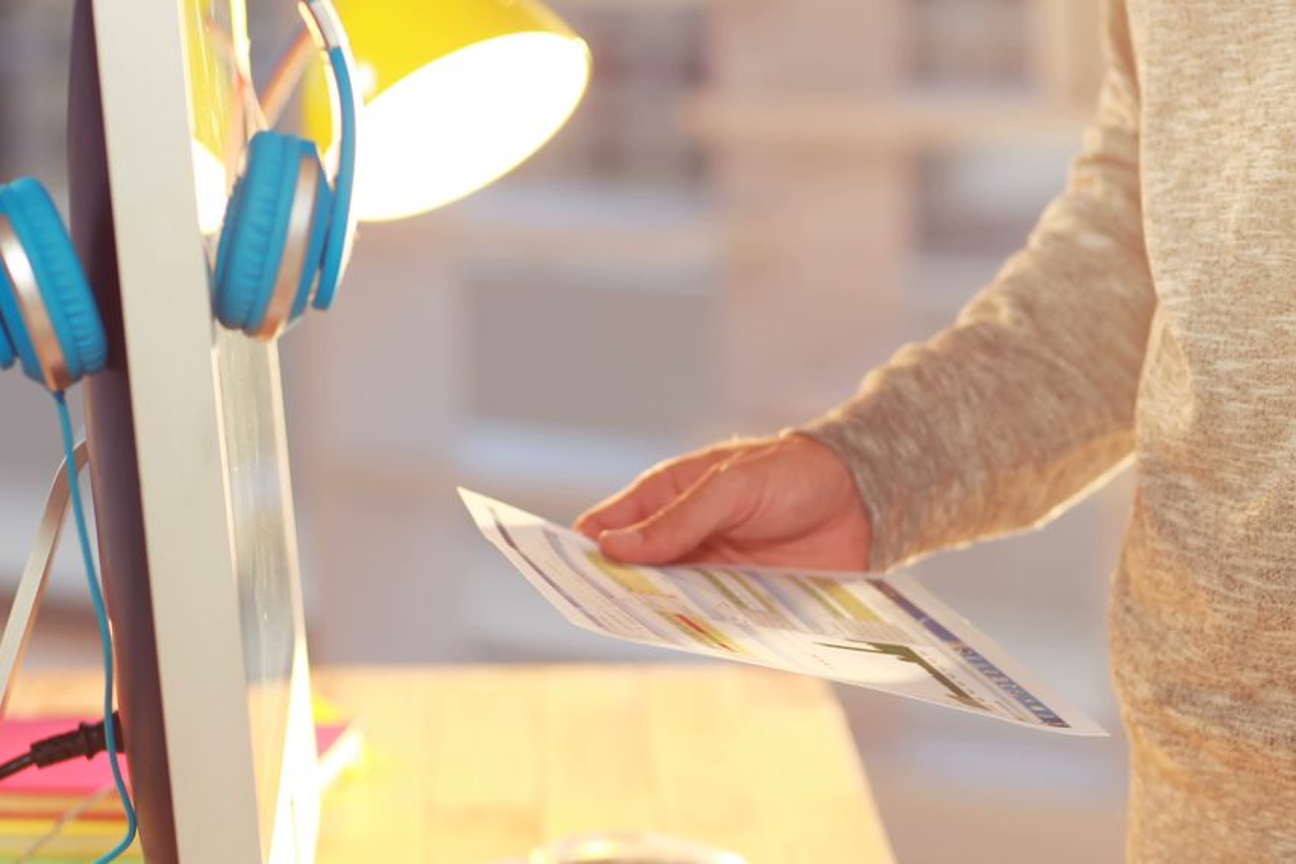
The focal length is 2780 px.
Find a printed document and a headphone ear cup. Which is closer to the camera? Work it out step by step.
Printed document: pixel (779, 622), depth ≈ 128.0 cm
Headphone ear cup: pixel (46, 288), depth ≈ 101.7 cm
Compare the depths: 101.7 < 128.0
Closer to the camera: headphone ear cup
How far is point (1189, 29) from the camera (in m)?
1.341
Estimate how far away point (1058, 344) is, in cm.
149.0
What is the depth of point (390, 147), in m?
1.555
